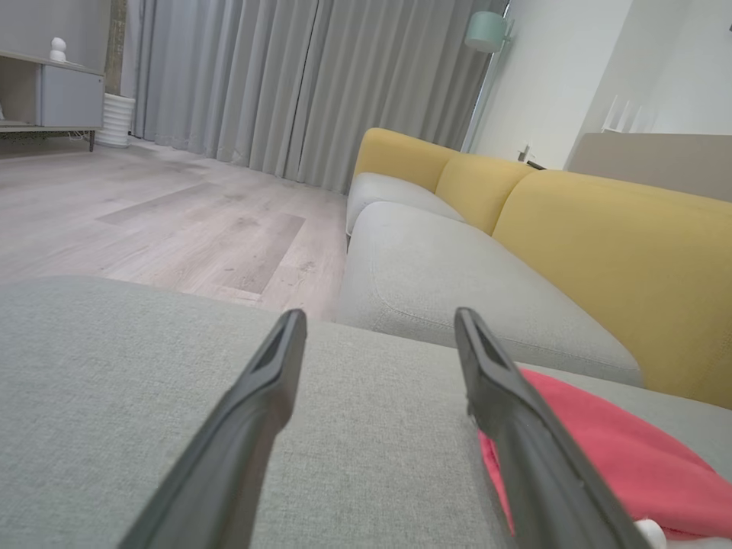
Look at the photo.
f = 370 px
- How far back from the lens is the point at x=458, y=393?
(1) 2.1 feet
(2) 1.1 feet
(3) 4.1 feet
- 2
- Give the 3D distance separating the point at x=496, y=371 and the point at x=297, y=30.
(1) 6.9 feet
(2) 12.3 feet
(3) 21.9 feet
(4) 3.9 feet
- 2
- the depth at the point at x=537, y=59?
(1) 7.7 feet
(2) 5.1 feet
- 1
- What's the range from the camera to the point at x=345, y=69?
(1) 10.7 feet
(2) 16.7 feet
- 1
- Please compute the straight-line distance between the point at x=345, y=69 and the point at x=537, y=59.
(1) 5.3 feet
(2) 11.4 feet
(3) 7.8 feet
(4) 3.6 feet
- 1
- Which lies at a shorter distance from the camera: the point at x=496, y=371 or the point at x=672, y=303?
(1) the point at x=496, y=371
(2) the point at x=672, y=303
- 1
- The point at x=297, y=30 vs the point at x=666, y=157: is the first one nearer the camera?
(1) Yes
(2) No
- 2
